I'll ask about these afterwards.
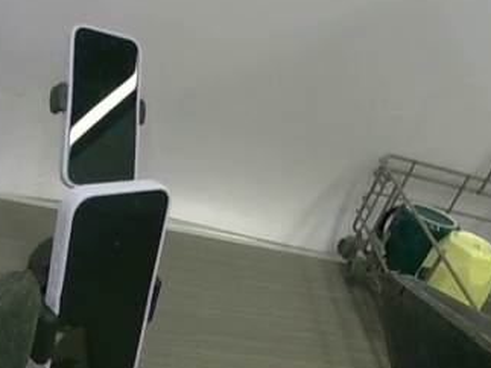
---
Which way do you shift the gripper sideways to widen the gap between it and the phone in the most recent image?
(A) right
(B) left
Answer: A
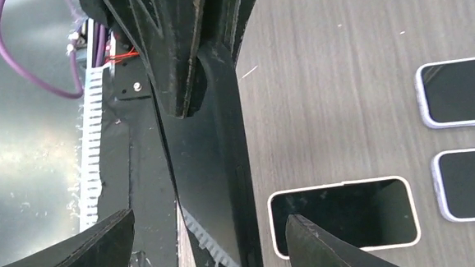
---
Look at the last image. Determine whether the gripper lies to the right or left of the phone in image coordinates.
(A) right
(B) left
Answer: B
